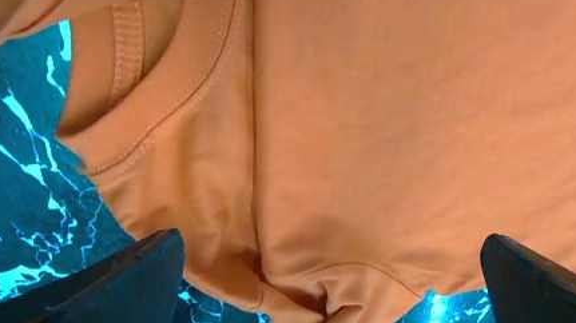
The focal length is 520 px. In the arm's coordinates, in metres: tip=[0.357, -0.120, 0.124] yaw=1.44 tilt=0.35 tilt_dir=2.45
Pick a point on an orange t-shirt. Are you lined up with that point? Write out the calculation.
Orange t-shirt: at (357, 64)
Where the gripper would land: (292, 99)
Offset right in the image ≈ 0.029 m
Offset up in the image ≈ 0.014 m
Image right, in the arm's axes = (cos(yaw), sin(yaw)) = (cos(1.44), sin(1.44)) = (0.130, 0.991)
Image up, in the arm's axes = (-sin(yaw), cos(yaw)) = (-0.991, 0.130)
Move = offset right × image right + offset up × image up = 0.029 × (0.130, 0.991) + 0.014 × (-0.991, 0.130) = (-0.010, 0.031) m
Target = tip + move = (0.357, -0.120) + (-0.010, 0.031) = (0.347, -0.089) m
Distance to move = √((-0.010)² + 0.031²) = 0.033 m
Lined up (within 0.02 m)? 0.033 ≥ 0.02, so no
